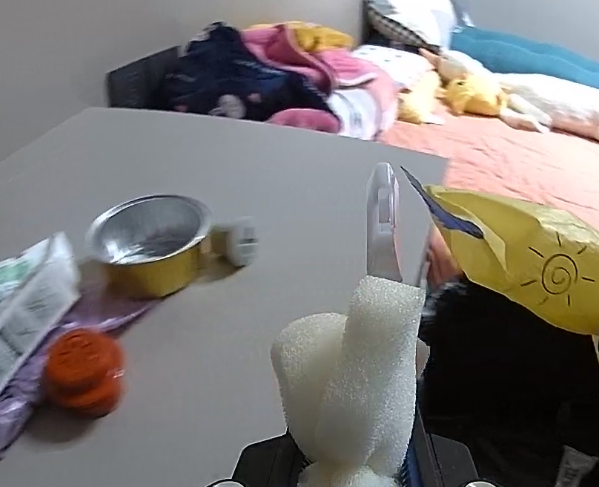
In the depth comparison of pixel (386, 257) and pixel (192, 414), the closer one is pixel (386, 257).
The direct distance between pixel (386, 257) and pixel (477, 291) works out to three hundred seventy millimetres.
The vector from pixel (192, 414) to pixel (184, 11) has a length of seven hundred thirty-nine millimetres.
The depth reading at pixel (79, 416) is two hundred eight millimetres.
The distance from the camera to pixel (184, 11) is seven hundred thirty-two millimetres.
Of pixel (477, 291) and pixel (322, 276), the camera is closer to pixel (322, 276).
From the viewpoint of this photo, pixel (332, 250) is three hundred twenty-four millimetres away.
